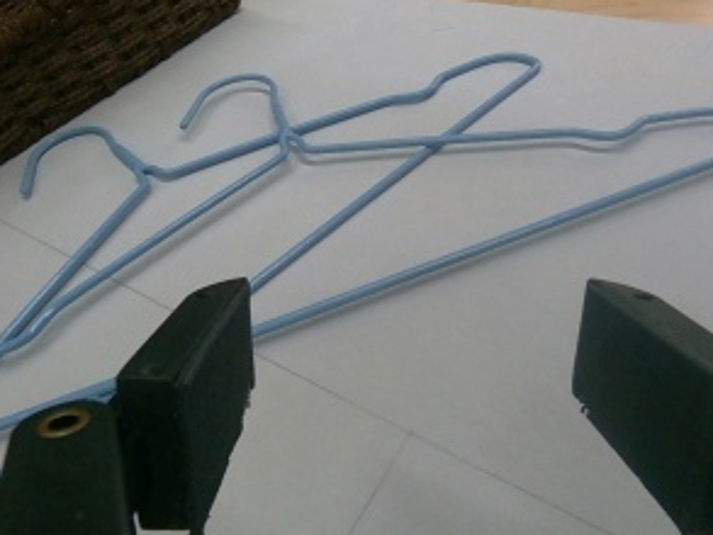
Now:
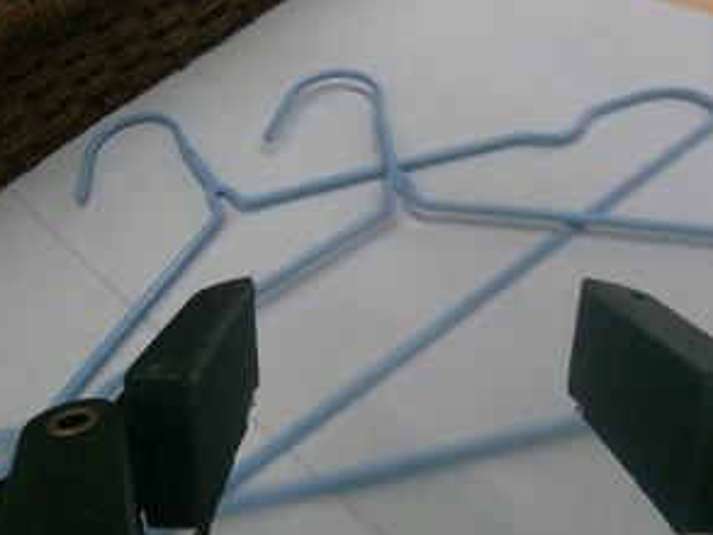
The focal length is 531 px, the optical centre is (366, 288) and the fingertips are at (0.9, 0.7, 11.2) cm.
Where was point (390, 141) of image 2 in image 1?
[284, 116]
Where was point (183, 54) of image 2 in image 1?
[110, 83]
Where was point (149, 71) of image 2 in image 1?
[81, 97]
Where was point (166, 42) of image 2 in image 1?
[94, 72]
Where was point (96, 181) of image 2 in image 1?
[38, 180]
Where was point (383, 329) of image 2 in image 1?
[283, 237]
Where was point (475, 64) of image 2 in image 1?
[351, 60]
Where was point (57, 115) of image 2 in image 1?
[1, 133]
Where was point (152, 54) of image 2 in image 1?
[82, 82]
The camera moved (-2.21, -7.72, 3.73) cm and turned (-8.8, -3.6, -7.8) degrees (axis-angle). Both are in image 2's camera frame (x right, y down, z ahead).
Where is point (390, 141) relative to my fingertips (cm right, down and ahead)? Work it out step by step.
In image 1: (284, 116)
Lens distortion: small
With the camera's turn undone = (284, 116) rotated by (8.8, 3.6, 7.8) degrees = (345, 14)
Shift in y = 14 - 141 = -127 px
Pixels from centre = 14 - 288 = -274 px
Depth = (focal length * move down - pixels from centre * move ahead) / shift = (531 * (-7.72) - (-274) * 3.73) / (-127) = (-4099.32 - (-1022.02)) / (-127) = -3077.3 / (-127) = 24.2 cm
Right of the camera = (x - centre x) * depth / focal length = (390 - 366) * 24.2 / 531 = 1.1 cm
Down from the camera = (y - centre y) * depth / focal length = (141 - 288) * 24.2 / 531 = -6.7 cm
From the fingertips = (right, down, depth) - fingertips = (1.1, -6.7, 24.2) - (0.9, 0.7, 11.2) = (0.2, -7.4, 13.0) cm
If I closed now, would that point be between the fingertips? no
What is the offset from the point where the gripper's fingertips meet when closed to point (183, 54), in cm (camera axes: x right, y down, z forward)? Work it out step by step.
In image 1: (110, 83)
Lens distortion: small
With the camera's turn undone = (110, 83) rotated by (8.8, 3.6, 7.8) degrees = (169, -43)
Shift in y = -43 - 54 = -97 px
Pixels from centre = -43 - 288 = -331 px
Depth = (focal length * move down - pixels from centre * move ahead) / shift = (531 * (-7.72) - (-331) * 3.73) / (-97) = (-4099.32 - (-1234.63)) / (-97) = -2864.69 / (-97) = 29.5 cm
Right of the camera ≈ -10.3 cm
Down from the camera ≈ -13.2 cm
From the fingertips = (right, down, depth) - fingertips = (-10.3, -13.2, 29.5) - (0.9, 0.7, 11.2) = (-11.2, -13.9, 18.3) cm
If I closed now, would that point be between the fingertips? no
